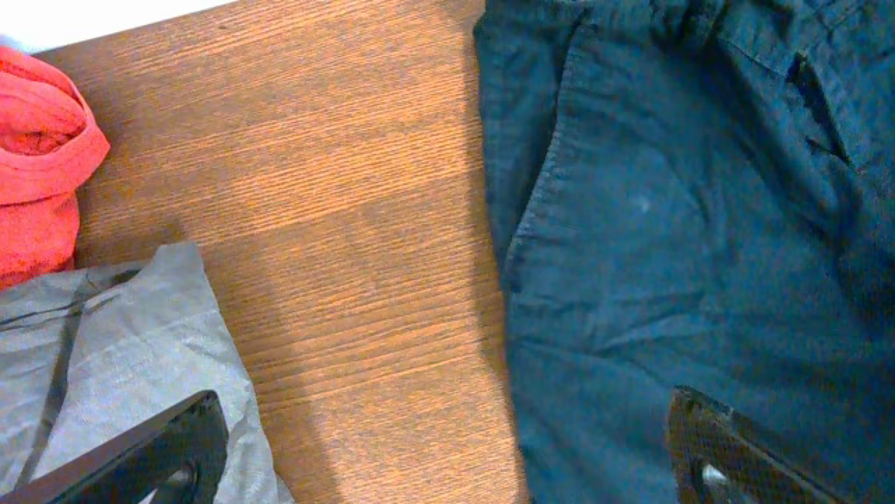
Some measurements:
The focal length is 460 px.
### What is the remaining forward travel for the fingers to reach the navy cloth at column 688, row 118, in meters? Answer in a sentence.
The axial distance from the jaws to the navy cloth at column 688, row 118 is 0.21 meters.

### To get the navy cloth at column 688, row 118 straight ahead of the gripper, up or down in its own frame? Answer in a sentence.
In gripper coordinates, pointing straight at the navy cloth at column 688, row 118 requires the gripper to move up.

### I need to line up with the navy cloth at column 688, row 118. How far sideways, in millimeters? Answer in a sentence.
I need to move sideways to line up with the navy cloth at column 688, row 118, and the move is 147 millimeters to the right.

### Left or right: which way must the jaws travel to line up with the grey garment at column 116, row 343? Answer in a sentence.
For alignment with the grey garment at column 116, row 343, the direction of travel is left.

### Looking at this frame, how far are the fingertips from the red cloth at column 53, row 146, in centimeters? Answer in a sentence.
The distance separating the red cloth at column 53, row 146 from the fingertips is 29 centimeters.

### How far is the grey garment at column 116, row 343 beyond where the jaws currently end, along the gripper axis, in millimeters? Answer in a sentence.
Looking down the gripper's axis, the fingertips are behind the grey garment at column 116, row 343 by 107 millimeters.

